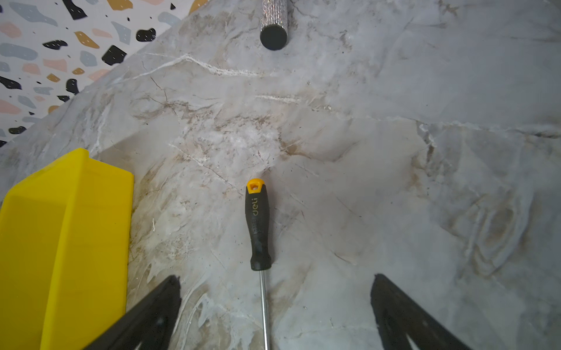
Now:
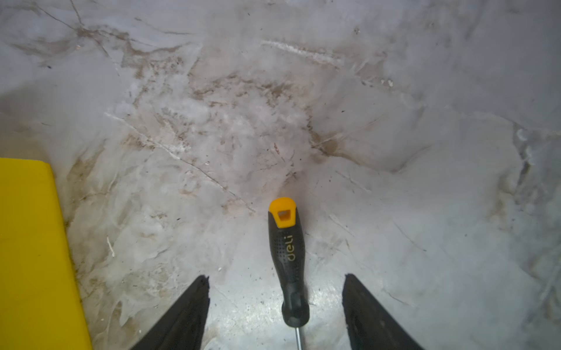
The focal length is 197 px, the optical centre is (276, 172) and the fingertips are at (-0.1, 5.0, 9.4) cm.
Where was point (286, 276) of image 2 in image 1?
[252, 230]
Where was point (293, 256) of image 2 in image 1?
[256, 212]
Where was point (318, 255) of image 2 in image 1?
[282, 224]
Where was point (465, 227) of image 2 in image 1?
[389, 196]
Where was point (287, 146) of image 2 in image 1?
[265, 152]
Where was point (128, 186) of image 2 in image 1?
[171, 184]
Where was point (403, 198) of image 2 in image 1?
[341, 178]
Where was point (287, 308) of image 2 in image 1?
[253, 257]
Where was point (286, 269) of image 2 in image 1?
[252, 225]
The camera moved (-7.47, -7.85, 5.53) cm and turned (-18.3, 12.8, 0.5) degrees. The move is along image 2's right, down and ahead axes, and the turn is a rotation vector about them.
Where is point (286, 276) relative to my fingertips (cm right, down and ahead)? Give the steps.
In image 1: (252, 230)
Lens distortion: small
Corrected for the turn = (252, 230) rotated by (18.3, -12.8, -0.5) degrees = (207, 167)
Shift in y = 167 - 276 = -109 px
Pixels from centre = 167 - 172 = -5 px
Depth = (focal length * move down - pixels from centre * move ahead) / shift = (197 * (-7.85) - (-5) * 5.53) / (-109) = (-1546.45 - (-27.65)) / (-109) = -1518.8 / (-109) = 13.9 cm
Right of the camera: about 0.7 cm
Down from the camera: about 6.8 cm
From the fingertips = (right, down, depth) - fingertips = (0.7, 6.8, 13.9) - (-0.1, 5.0, 9.4) = (0.8, 1.8, 4.5) cm
Between the fingers? no
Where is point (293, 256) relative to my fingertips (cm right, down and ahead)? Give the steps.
In image 1: (256, 212)
Lens distortion: small
Corrected for the turn = (256, 212) rotated by (18.3, -12.8, -0.5) degrees = (210, 149)
Shift in y = 149 - 256 = -107 px
Pixels from centre = 149 - 172 = -23 px
Depth = (focal length * move down - pixels from centre * move ahead) / shift = (197 * (-7.85) - (-23) * 5.53) / (-107) = (-1546.45 - (-127.19)) / (-107) = -1419.26 / (-107) = 13.3 cm
Right of the camera: about 1.1 cm
Down from the camera: about 5.3 cm
From the fingertips = (right, down, depth) - fingertips = (1.1, 5.3, 13.3) - (-0.1, 5.0, 9.4) = (1.2, 0.3, 3.9) cm
Between the fingers? no
